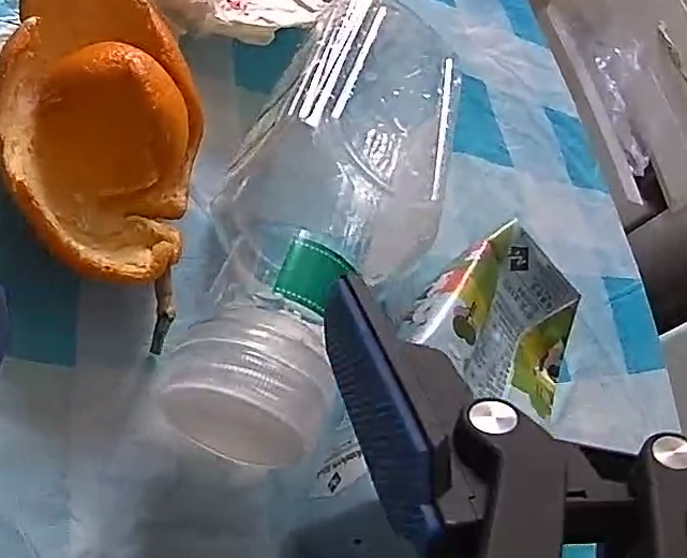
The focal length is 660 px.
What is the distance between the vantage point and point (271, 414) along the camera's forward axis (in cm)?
14.7

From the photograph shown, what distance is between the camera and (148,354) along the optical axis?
7.02 inches

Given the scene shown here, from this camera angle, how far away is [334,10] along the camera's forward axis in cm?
21.1

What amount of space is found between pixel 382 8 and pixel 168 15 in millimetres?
75

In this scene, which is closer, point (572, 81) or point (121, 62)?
point (121, 62)

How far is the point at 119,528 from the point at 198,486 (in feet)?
0.08

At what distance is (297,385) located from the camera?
152mm

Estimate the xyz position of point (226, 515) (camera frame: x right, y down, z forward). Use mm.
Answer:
(-28, 67, 175)

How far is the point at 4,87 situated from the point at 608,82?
827 millimetres

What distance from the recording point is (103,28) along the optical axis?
7.10 inches

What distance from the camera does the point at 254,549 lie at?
6.93 inches

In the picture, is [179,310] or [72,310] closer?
[72,310]

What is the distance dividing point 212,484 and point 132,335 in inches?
1.89

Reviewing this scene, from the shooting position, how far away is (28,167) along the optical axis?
6.00 inches

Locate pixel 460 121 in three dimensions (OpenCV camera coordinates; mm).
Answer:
(60, -75, 324)

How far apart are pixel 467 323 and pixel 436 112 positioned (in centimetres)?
6.7

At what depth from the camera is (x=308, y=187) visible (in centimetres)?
16.3

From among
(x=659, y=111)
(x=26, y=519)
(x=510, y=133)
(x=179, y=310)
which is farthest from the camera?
(x=659, y=111)

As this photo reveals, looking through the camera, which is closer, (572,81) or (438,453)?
(438,453)

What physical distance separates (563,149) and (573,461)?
1.078ft

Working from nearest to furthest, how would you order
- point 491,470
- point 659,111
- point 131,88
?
point 491,470
point 131,88
point 659,111

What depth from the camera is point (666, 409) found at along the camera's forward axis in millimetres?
345

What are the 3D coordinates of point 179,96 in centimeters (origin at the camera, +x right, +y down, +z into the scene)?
(-4.5, -5.1, 17.5)
